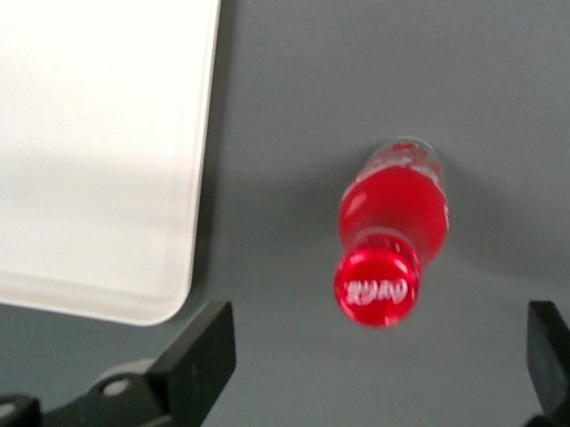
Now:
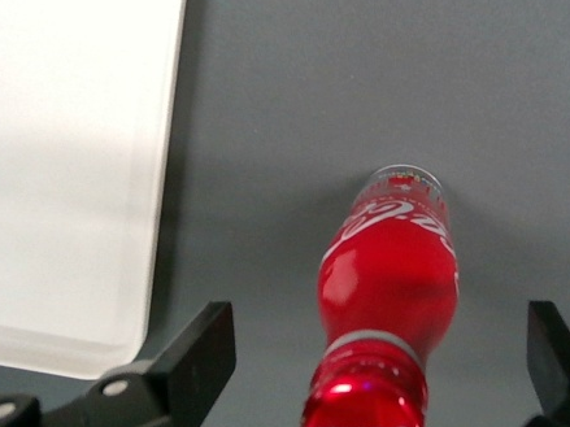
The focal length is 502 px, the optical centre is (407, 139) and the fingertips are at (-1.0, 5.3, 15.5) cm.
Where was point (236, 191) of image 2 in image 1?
[264, 163]
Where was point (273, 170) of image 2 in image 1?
[295, 145]
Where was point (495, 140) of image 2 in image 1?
[482, 115]
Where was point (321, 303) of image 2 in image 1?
[340, 225]
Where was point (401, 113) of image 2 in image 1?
[402, 93]
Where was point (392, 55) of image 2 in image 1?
[394, 44]
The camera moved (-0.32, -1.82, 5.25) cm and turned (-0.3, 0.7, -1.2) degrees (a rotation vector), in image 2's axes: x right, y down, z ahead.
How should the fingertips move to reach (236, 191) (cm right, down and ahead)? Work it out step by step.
Match in image 1: (264, 163)
Lens distortion: small
With the camera's turn undone = (264, 163) rotated by (0.3, -0.7, 1.2) degrees = (257, 157)
Parallax in y = 157 - 191 = -34 px
Pixels from centre = 157 - 139 = 18 px
Depth = (focal length * move down - pixels from centre * move ahead) / parallax = (502 * (-1.82) - 18 * 5.25) / (-34) = (-913.64 - 94.5) / (-34) = -1008.14 / (-34) = 29.7 cm
Right of the camera = (x - centre x) * depth / focal length = (236 - 407) * 29.7 / 502 = -10.1 cm
Down from the camera = (y - centre y) * depth / focal length = (191 - 139) * 29.7 / 502 = 3.1 cm
From the fingertips = (right, down, depth) - fingertips = (-10.1, 3.1, 29.7) - (-1.0, 5.3, 15.5) = (-9.1, -2.2, 14.2) cm
Would the fingertips close on that exact spot? no
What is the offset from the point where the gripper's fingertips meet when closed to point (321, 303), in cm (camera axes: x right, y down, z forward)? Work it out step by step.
Match in image 1: (340, 225)
Lens distortion: small
With the camera's turn undone = (340, 225) rotated by (0.3, -0.7, 1.2) degrees = (332, 221)
Parallax in y = 221 - 303 = -82 px
Pixels from centre = 221 - 139 = 82 px
Depth = (focal length * move down - pixels from centre * move ahead) / parallax = (502 * (-1.82) - 82 * 5.25) / (-82) = (-913.64 - 430.5) / (-82) = -1344.14 / (-82) = 16.4 cm
Right of the camera = (x - centre x) * depth / focal length = (321 - 407) * 16.4 / 502 = -2.8 cm
Down from the camera = (y - centre y) * depth / focal length = (303 - 139) * 16.4 / 502 = 5.4 cm
From the fingertips = (right, down, depth) - fingertips = (-2.8, 5.4, 16.4) - (-1.0, 5.3, 15.5) = (-1.8, 0.1, 0.9) cm
Would the fingertips close on that exact spot? maybe
